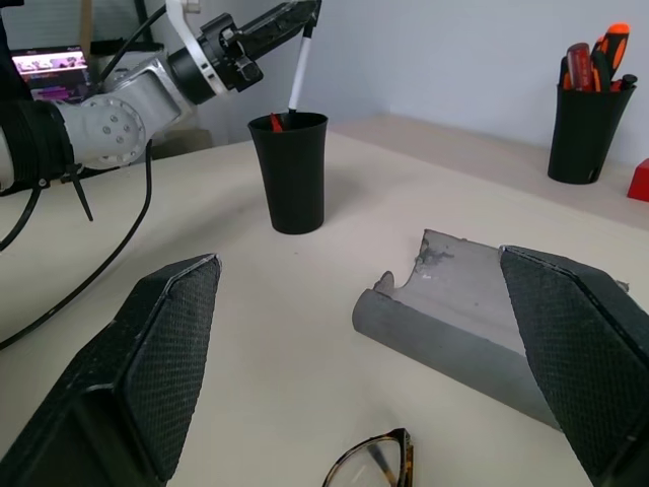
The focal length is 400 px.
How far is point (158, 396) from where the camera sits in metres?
0.064

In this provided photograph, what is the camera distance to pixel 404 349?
0.270 metres

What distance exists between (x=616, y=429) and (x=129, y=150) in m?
0.361

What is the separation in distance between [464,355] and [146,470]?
0.216 m

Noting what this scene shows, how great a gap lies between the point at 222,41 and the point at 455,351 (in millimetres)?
305

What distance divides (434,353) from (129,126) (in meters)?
0.297

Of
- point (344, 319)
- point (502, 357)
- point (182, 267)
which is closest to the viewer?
point (182, 267)

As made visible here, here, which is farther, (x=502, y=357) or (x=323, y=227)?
(x=323, y=227)

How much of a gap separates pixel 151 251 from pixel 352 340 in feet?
0.789

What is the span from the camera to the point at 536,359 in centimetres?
8.4

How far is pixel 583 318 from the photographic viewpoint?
0.225 feet

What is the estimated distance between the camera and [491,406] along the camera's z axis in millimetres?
234

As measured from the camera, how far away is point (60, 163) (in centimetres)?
29.8

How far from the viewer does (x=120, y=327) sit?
0.064 metres

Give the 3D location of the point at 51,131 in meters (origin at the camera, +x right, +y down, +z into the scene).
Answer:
(-0.201, -0.082, 0.289)

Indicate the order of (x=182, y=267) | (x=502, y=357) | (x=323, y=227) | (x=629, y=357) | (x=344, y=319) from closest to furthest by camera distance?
(x=629, y=357), (x=182, y=267), (x=502, y=357), (x=344, y=319), (x=323, y=227)

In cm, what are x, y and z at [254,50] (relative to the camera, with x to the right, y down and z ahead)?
(-6.1, -16.9, 34.7)

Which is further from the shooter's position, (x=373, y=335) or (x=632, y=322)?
(x=373, y=335)

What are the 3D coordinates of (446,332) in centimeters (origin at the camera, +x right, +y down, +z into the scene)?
(7.7, 5.6, 24.8)

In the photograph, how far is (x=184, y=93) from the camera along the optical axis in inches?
13.97

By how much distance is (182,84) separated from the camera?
0.349 m

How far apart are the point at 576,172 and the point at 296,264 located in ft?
1.279

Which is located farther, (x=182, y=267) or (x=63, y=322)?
(x=63, y=322)
